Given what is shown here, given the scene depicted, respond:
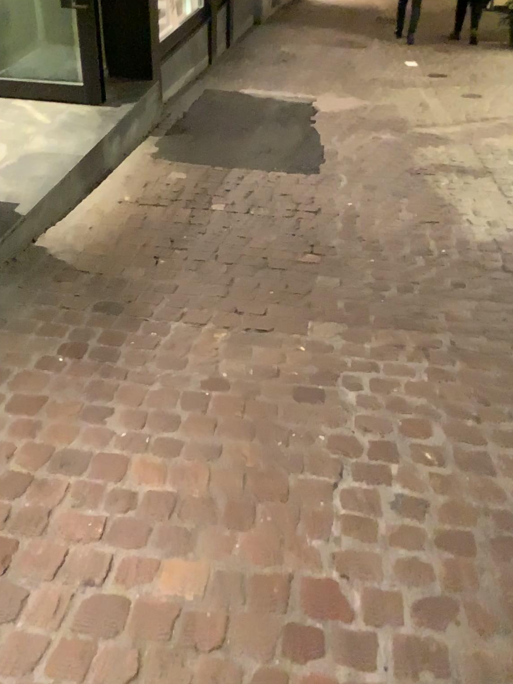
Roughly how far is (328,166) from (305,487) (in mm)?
2703

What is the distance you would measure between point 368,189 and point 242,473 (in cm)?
238

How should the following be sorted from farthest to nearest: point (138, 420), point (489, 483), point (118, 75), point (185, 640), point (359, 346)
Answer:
point (118, 75) → point (359, 346) → point (138, 420) → point (489, 483) → point (185, 640)

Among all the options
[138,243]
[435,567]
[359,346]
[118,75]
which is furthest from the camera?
[118,75]

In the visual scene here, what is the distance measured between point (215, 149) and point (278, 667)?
3.38 m

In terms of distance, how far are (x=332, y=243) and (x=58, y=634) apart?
215 cm

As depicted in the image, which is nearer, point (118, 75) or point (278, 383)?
point (278, 383)

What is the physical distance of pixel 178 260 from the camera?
9.46 feet

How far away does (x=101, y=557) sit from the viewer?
153 cm

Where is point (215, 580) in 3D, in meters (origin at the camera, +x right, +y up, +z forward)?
(-0.09, -0.50, 1.50)

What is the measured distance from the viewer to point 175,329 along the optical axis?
2390mm

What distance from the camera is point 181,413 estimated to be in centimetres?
199

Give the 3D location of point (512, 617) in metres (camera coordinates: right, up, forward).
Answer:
(0.53, -0.57, 1.47)

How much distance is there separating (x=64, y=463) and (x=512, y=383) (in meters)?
1.38

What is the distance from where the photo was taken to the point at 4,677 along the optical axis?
4.21ft

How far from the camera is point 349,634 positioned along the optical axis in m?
1.41

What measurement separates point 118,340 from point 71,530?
0.83 m

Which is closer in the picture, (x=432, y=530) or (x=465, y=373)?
(x=432, y=530)

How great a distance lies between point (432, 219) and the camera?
11.4ft

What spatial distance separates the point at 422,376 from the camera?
2.25 meters

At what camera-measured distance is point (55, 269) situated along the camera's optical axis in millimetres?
2722

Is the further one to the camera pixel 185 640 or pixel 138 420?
pixel 138 420

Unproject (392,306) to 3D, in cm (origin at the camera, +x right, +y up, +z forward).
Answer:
(51, 13, 265)
